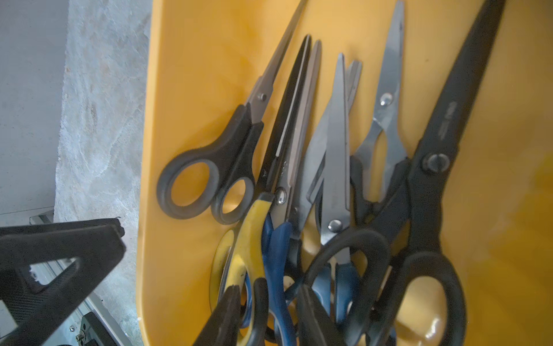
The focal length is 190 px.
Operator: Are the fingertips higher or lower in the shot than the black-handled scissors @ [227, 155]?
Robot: lower
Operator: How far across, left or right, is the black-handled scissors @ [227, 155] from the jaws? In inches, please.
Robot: left: 1.0 in
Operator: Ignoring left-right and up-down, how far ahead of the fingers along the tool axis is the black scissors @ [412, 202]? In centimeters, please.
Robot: 1.3 cm
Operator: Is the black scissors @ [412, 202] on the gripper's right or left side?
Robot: right
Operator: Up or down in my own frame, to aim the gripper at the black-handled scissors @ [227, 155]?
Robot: up
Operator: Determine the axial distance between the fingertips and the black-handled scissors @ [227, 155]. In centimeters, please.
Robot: 3.9 cm
